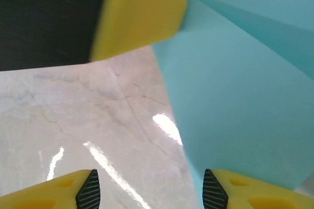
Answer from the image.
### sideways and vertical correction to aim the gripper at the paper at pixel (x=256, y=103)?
Move the gripper 4.1cm right and 2.2cm up.

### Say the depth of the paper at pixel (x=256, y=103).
Looks like 10.0cm.

